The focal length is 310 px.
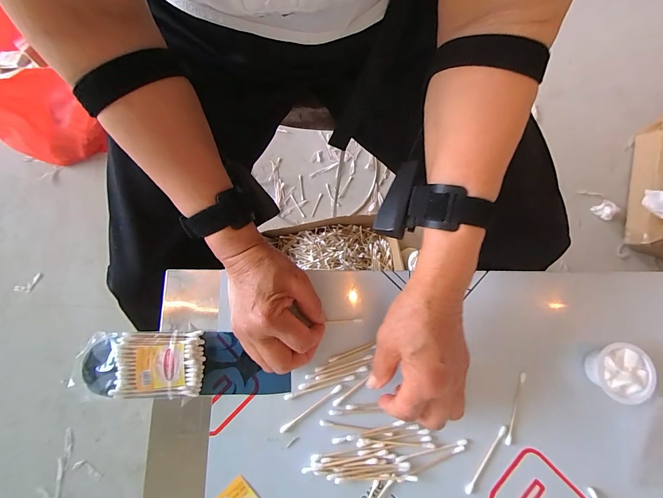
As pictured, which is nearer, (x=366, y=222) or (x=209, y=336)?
(x=209, y=336)

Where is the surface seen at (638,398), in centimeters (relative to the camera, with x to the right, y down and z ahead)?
(28.9, 14.1, 29.2)

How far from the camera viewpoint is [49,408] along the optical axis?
28.42 inches

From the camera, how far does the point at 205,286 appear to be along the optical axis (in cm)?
32.7

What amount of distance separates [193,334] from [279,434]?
12.9cm

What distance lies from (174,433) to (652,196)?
107.1 centimetres

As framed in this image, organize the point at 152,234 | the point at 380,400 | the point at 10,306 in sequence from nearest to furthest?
the point at 380,400 < the point at 152,234 < the point at 10,306

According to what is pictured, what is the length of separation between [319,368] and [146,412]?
2.075ft

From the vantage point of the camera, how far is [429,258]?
0.250 meters

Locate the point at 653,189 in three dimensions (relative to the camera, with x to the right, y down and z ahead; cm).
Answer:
(79.6, -14.7, 77.1)

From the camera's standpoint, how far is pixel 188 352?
30.0 centimetres

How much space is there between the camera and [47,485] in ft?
2.229

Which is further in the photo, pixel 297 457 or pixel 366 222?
pixel 366 222

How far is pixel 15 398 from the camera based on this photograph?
2.405ft

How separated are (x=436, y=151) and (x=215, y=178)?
0.187m

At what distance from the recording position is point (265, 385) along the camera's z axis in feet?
1.013

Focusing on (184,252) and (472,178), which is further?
(184,252)

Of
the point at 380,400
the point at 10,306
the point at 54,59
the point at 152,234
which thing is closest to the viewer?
the point at 54,59

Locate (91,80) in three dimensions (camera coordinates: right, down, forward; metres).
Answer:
(-0.166, -0.117, 0.215)

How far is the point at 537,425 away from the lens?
30.9cm

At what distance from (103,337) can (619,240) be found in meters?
1.124

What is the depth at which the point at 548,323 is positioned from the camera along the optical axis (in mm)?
336

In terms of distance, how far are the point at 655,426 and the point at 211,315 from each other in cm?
46.5
